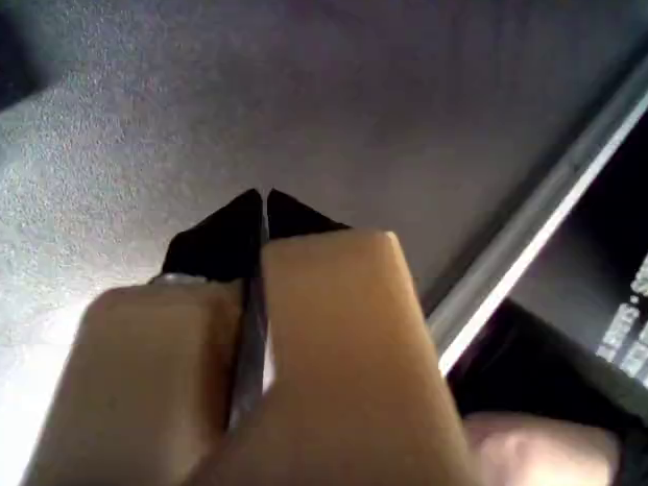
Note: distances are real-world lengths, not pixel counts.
the point at 19,168 to the point at 40,193 straight line ... 1.2 cm
the point at 20,138 to the point at 111,126 straight line ... 3.1 cm
the point at 508,233 to the point at 40,81 straight line ... 32.4 cm
